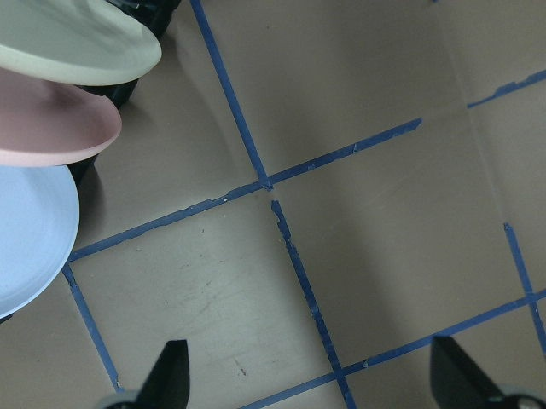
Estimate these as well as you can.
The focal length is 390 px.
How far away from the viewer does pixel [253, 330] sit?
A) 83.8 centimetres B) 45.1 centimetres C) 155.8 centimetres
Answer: B
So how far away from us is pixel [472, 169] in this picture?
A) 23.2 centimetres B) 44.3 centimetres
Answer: B
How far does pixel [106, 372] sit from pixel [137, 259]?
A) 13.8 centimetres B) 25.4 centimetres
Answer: A
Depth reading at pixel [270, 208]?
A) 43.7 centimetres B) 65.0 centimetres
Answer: A
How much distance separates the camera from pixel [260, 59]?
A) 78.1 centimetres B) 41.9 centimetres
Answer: B
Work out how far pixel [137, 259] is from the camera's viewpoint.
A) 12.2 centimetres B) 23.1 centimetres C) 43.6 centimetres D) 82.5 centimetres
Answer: C
